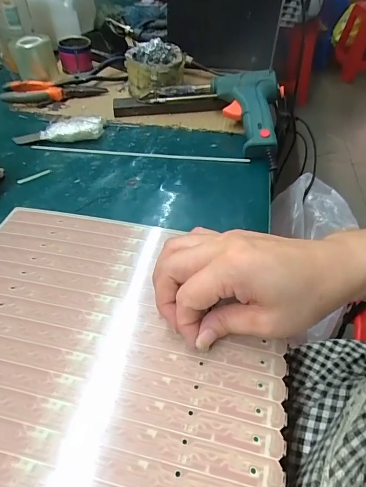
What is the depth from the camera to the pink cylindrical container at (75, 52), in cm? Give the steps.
Opposite edges: (74, 35), (74, 74)
Physical size across the view ≈ 6.7 cm
Size in the image = 74 - 35 = 39 px
Focal length ≈ 350 px
Distance = focal length · physical size / size in the image = 350 · 6.7 / 39 = 60.1 cm
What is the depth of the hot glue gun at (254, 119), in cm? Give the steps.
Opposite edges: (271, 70), (272, 168)
Physical size across the view ≈ 12.7 cm
Size in the image = √((272 - 271)² + (168 - 70)²) = 98 px
Distance = focal length · physical size / size in the image = 350 · 12.7 / 98 = 45.4 cm
